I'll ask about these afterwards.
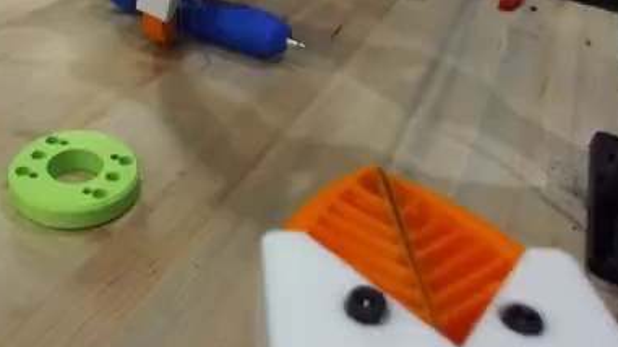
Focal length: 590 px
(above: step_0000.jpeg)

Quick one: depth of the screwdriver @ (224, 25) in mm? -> 589
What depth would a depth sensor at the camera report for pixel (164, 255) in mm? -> 375
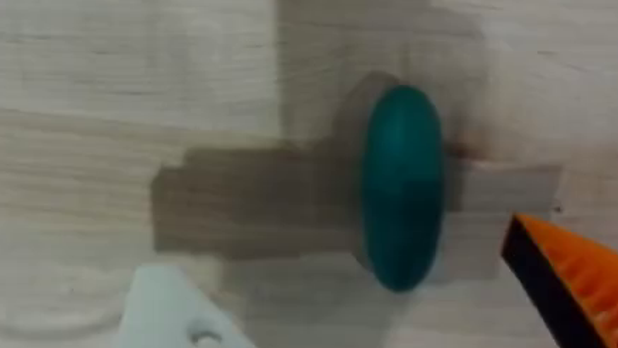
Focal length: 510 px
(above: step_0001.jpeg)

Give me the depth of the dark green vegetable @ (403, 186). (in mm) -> 194
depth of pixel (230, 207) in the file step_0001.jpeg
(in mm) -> 220
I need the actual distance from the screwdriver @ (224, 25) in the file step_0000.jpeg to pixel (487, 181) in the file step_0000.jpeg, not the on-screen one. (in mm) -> 289
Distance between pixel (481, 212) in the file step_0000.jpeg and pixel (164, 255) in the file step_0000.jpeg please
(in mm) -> 248
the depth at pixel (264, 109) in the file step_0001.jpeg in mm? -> 208
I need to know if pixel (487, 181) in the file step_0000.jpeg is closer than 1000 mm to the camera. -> Yep
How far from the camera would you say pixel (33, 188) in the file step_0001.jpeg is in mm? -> 202
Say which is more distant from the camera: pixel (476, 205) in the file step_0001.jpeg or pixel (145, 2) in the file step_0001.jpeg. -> pixel (476, 205) in the file step_0001.jpeg
